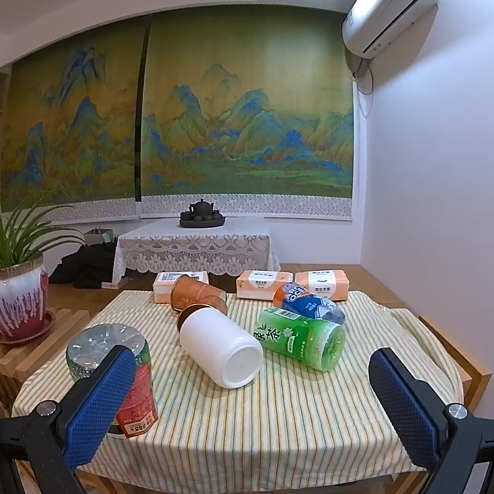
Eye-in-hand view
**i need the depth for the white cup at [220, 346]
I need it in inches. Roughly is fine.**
12 inches.

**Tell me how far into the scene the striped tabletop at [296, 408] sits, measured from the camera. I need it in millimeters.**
297 millimeters.

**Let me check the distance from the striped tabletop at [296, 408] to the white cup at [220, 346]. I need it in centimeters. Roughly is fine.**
12 centimeters.

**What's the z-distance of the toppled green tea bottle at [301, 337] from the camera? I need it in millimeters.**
361 millimeters.

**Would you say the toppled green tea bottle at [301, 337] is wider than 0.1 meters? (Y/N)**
N.

